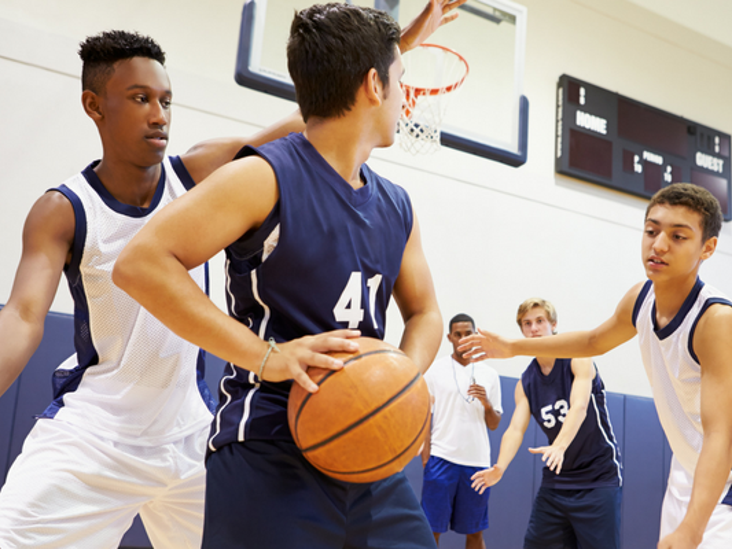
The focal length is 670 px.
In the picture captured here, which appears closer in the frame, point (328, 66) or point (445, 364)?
point (328, 66)

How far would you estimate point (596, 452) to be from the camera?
453 centimetres

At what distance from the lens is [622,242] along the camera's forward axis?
29.3 feet

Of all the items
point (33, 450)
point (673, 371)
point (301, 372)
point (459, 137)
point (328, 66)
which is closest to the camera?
point (301, 372)

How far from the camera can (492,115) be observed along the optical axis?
7.37 meters

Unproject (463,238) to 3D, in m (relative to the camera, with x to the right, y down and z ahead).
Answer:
(1.12, -0.42, 7.68)

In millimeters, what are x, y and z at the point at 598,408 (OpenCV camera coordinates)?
(1653, 954, 4751)

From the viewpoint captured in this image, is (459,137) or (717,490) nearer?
(717,490)

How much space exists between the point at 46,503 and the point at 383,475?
3.63ft

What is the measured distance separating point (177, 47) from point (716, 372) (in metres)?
5.52

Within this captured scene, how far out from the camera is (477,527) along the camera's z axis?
5870mm

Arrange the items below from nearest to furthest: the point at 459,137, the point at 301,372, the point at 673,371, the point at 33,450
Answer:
1. the point at 301,372
2. the point at 33,450
3. the point at 673,371
4. the point at 459,137

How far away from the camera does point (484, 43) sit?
22.7 feet

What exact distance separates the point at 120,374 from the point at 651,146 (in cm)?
852

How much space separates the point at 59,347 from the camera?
17.4 feet

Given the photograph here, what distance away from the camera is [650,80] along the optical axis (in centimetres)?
948

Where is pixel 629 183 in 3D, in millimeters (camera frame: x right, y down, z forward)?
(3490, -1208, 8831)

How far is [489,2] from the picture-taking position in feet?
21.0

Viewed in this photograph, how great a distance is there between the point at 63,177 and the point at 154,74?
372 cm

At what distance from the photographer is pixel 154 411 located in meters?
2.25

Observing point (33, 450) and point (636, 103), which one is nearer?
point (33, 450)

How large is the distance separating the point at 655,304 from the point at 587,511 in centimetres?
199

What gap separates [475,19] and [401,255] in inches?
226
